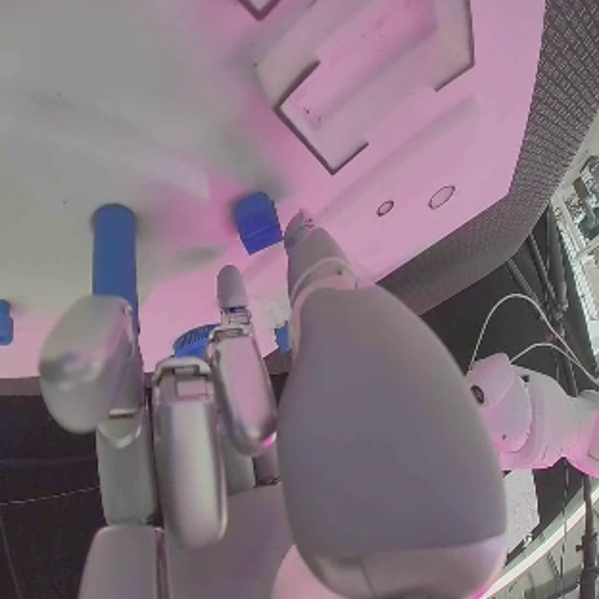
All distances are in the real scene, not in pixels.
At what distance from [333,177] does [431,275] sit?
0.937 ft

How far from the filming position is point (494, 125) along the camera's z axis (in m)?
0.125

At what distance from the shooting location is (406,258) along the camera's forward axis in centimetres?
26.1

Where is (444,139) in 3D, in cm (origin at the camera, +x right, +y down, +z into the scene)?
(8.0, -7.3, 12.2)

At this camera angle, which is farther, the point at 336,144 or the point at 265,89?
the point at 336,144

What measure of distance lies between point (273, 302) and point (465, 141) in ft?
0.571

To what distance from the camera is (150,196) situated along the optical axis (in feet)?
0.273

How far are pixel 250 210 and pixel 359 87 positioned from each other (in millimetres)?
65

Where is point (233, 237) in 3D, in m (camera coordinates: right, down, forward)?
(-0.037, -0.028, 0.142)

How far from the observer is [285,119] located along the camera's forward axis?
74 mm

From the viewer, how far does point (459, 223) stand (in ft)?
0.754

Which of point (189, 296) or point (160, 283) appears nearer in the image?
point (160, 283)

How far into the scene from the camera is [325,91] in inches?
3.57

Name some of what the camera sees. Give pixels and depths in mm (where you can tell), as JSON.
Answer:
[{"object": "blue cylinder", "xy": [114, 244], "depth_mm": 73}, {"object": "small blue peg", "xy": [0, 325]}]

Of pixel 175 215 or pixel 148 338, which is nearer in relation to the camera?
pixel 175 215

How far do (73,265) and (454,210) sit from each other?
261 mm

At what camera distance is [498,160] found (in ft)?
0.516

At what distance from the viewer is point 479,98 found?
106 millimetres
